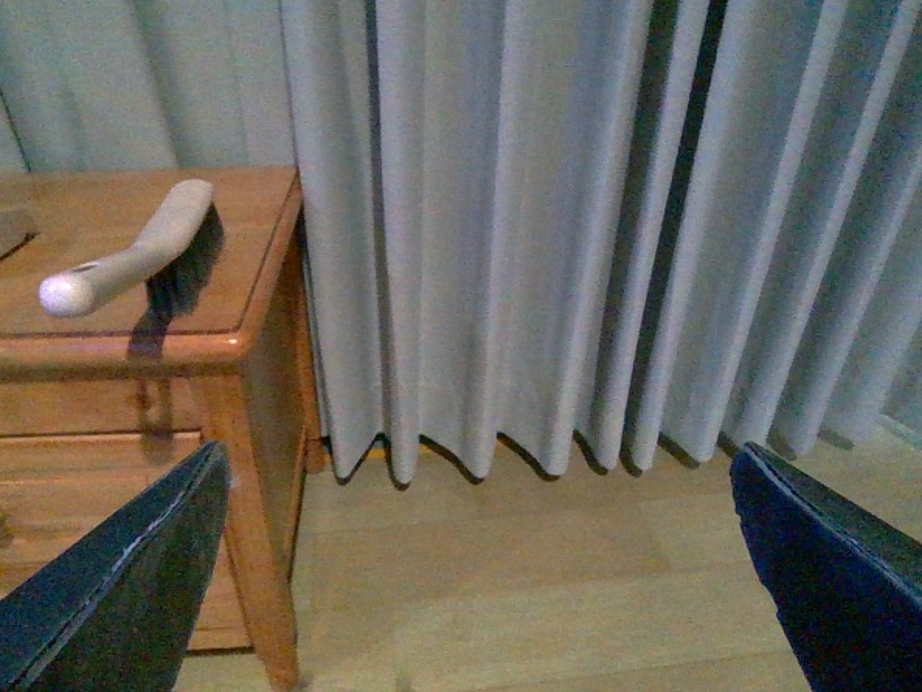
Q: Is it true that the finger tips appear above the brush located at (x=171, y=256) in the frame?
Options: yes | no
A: no
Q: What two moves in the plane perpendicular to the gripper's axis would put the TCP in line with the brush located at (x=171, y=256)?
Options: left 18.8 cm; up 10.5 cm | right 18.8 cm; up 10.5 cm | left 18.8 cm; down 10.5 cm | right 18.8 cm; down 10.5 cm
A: left 18.8 cm; down 10.5 cm
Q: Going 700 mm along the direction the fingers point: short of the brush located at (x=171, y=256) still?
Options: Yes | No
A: No
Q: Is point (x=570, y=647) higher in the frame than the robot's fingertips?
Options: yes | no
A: no
